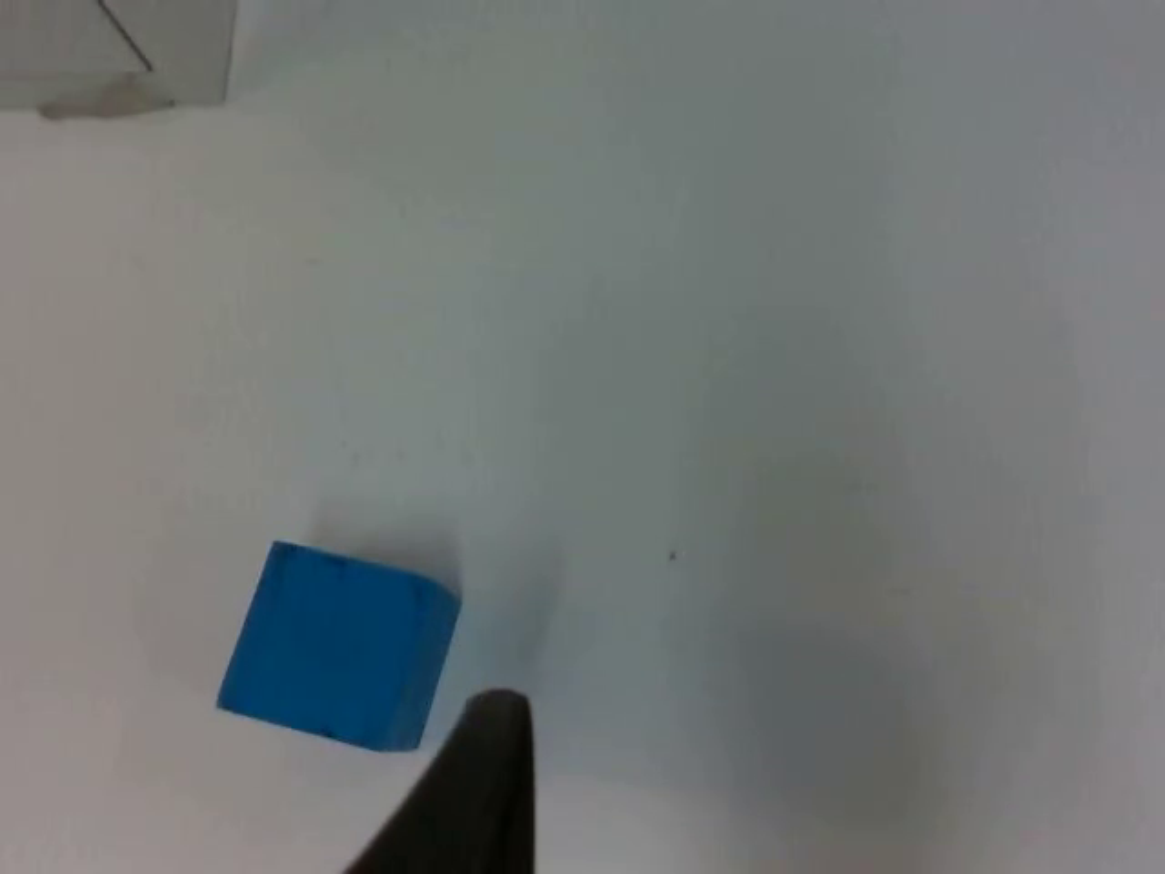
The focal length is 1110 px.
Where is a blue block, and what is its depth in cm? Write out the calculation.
Pixel: (341, 647)
Opposite edges: (246, 622), (439, 674)
Size in pixels = √((439 − 246)² + (674 − 622)²) = 200 px
Actual size ≈ 6.0 cm
Distance = focal length × actual size / size in pixels = 1110 × 6.0 / 200 = 33.3 cm
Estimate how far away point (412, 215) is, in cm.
39.8
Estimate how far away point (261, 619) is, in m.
0.310
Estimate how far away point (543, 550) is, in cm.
35.8
